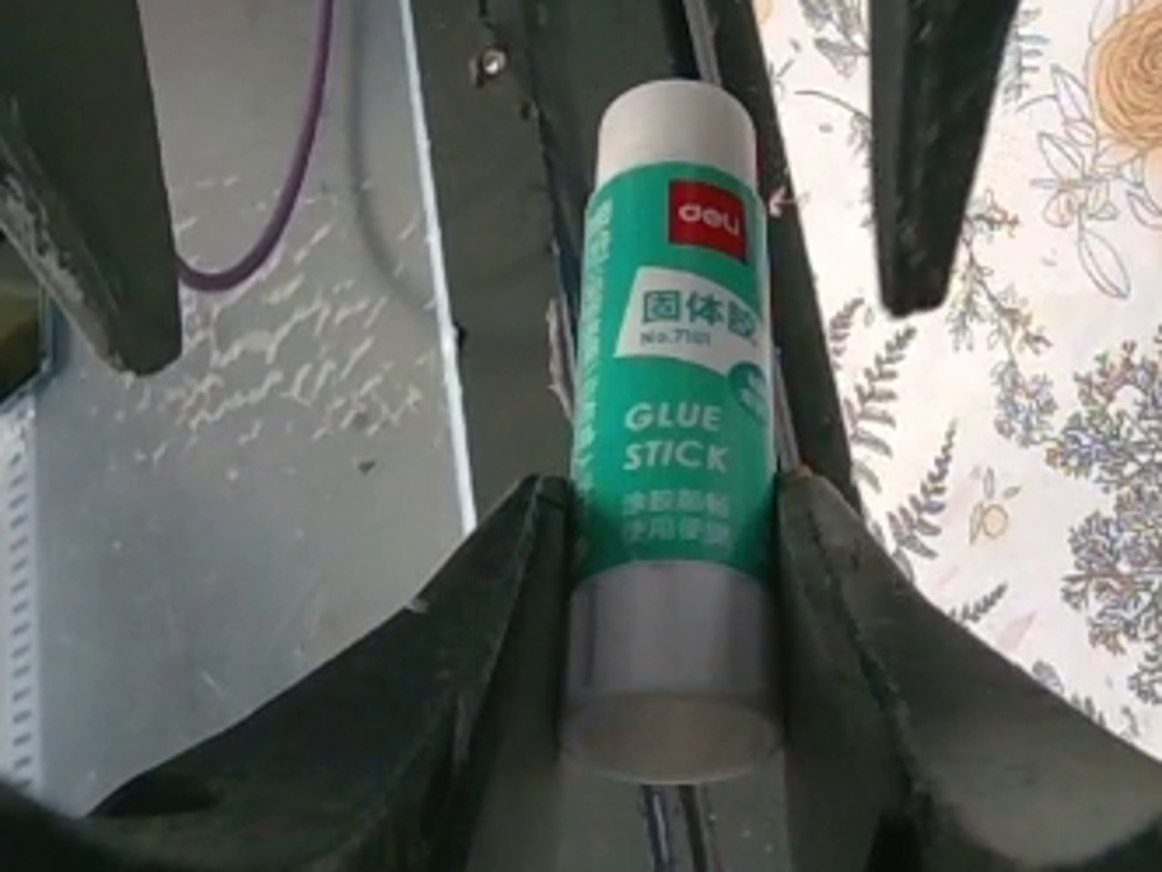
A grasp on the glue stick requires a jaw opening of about 0.018 m.
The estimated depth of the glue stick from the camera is 0.123 m.
